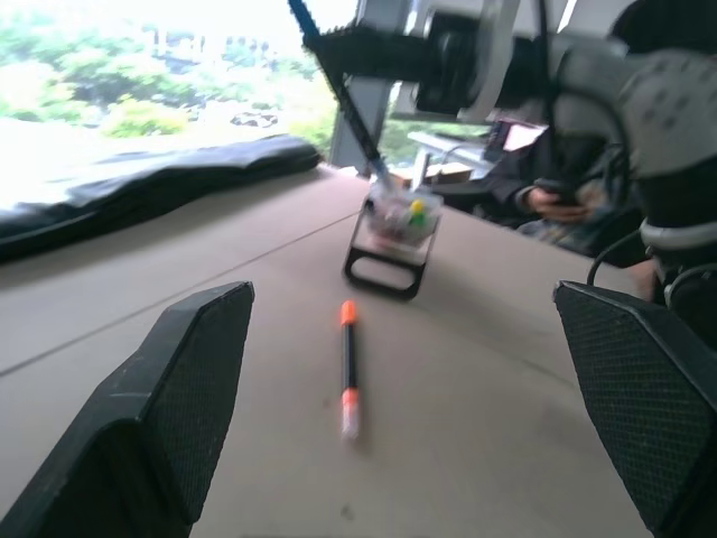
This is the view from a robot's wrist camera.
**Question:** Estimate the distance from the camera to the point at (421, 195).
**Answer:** 39.5 centimetres

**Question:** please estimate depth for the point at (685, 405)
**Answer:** 6.1 centimetres

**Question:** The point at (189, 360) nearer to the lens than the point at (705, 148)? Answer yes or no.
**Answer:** yes

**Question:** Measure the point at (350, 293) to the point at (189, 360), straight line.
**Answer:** 32.6 centimetres

